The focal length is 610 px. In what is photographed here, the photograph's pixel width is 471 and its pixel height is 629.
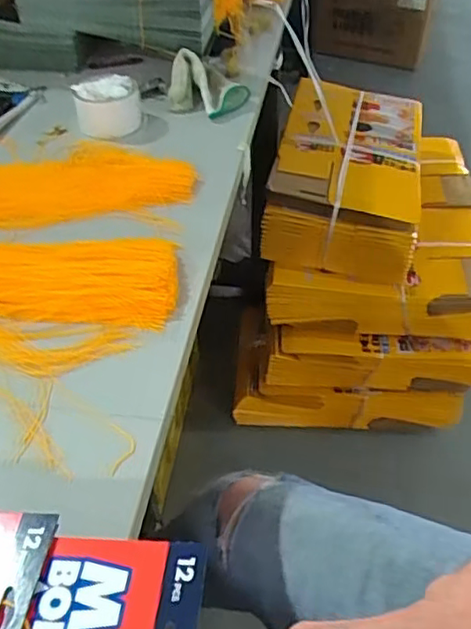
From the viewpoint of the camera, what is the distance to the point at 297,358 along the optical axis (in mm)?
1158

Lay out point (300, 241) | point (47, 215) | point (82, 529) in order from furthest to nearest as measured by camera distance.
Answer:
point (300, 241) → point (47, 215) → point (82, 529)

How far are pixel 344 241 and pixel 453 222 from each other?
32.4 centimetres

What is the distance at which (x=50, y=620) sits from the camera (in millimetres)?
330

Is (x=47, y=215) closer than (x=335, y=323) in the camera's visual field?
Yes

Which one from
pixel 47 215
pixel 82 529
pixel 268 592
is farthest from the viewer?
pixel 47 215

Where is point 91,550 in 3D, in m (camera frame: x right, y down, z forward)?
(-0.080, 0.132, 0.352)

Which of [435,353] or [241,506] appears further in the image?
[435,353]

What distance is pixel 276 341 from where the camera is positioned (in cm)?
118.7

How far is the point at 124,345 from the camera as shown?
53.3cm

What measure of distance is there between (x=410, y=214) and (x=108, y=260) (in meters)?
0.826

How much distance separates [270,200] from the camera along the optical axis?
1035mm

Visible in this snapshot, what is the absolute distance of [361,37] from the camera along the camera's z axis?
2.273 meters

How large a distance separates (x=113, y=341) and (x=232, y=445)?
2.855 feet

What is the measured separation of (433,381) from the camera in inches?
46.76

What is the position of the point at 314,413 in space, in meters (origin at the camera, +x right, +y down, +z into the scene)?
(0.162, 0.202, 1.264)

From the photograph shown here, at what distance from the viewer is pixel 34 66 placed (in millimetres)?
924

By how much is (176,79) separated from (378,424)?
80.8 centimetres

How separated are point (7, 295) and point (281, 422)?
33.11 inches

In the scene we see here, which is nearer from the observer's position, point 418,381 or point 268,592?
point 268,592

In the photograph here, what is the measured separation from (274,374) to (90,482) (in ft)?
2.534

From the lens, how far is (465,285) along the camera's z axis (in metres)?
1.078

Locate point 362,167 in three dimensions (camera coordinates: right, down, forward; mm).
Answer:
(236, -273, 1118)
